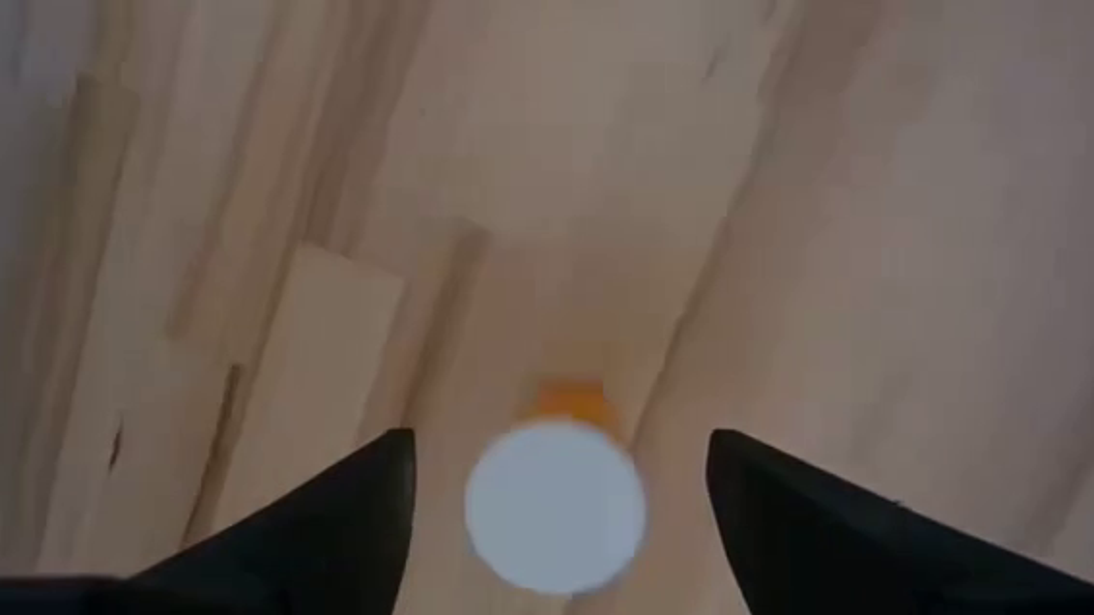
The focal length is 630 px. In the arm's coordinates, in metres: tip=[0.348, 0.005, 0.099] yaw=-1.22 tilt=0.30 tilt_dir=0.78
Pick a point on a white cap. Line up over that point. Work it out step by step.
White cap: at (555, 490)
Where the gripper would land: (580, 417)
Error right in the image ≈ -0.007 m
Error up in the image ≈ -0.018 m
Image right, in the arm's axes = (cos(yaw), sin(yaw)) = (cos(-1.22), sin(-1.22)) = (0.344, -0.939)
Image up, in the arm's axes = (-sin(yaw), cos(yaw)) = (0.939, 0.344)
Move = error right × image right + error up × image up = -0.007 × (0.344, -0.939) + (-0.018) × (0.939, 0.344) = (-0.019, 0.000) m
Goal = tip + move = (0.348, 0.005) + (-0.019, 0.000) = (0.329, 0.005) m
Distance to move = √((-0.019)² + 0.000²) = 0.019 m
Already lined up (within 0.02 m)? 0.019 < 0.02, so yes
